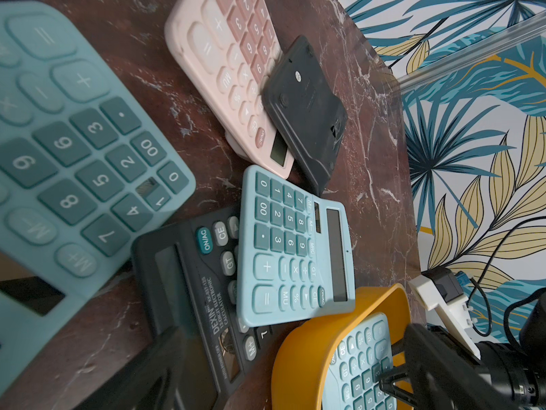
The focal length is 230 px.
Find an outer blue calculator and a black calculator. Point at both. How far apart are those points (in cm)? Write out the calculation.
Outer blue calculator: pixel (79, 177), depth ≈ 11.6 cm
Black calculator: pixel (186, 255), depth ≈ 14.6 cm
Offset in the image plane ≈ 5.9 cm
Depth offset = 14.6 − 11.6 = 3.0 cm
Straight-line distance = √(offset in the image plane² + depth offset²) = √(5.9² + 3.0²) = 6.6 cm
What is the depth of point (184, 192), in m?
0.165
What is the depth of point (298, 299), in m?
0.200
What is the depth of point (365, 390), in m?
0.249
